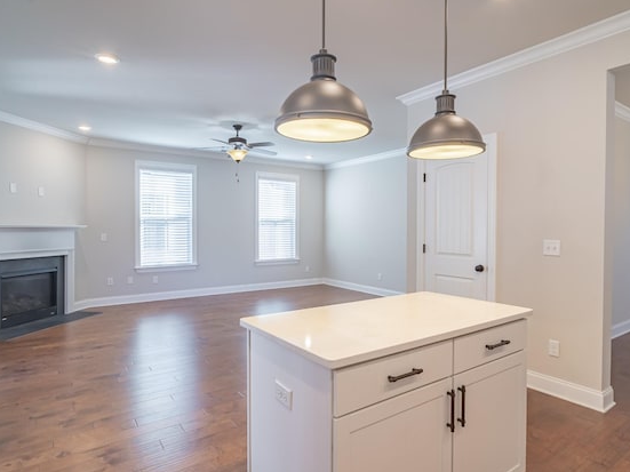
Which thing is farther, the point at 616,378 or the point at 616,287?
the point at 616,287

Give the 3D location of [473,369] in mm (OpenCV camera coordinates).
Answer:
(713, 600, 1699)

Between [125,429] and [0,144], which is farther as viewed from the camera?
[0,144]

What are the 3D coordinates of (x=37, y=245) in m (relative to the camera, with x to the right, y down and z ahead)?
(-3.90, 0.13, 5.44)

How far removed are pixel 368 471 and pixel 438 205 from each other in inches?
116

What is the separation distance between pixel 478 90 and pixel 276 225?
5.58m

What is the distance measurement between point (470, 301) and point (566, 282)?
1.31m

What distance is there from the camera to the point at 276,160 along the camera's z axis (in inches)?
321

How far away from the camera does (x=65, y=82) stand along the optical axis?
12.7 ft

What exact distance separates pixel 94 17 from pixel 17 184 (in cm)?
370

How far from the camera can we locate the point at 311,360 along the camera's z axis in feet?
4.37

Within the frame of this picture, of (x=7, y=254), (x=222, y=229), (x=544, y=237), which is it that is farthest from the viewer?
(x=222, y=229)

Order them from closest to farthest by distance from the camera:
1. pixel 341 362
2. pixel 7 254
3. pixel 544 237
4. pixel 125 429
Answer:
pixel 341 362, pixel 125 429, pixel 544 237, pixel 7 254

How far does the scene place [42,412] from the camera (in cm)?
284

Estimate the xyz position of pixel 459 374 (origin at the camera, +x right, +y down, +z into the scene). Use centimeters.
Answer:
(62, 60, 164)

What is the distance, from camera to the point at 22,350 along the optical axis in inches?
167

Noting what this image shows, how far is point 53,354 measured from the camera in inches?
161

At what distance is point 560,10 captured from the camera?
2.51m

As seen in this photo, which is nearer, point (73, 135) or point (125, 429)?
point (125, 429)

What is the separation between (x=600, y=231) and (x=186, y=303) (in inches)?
240

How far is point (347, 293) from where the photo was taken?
7.83 metres

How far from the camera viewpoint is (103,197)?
654 centimetres

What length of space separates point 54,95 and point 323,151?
4.23 metres
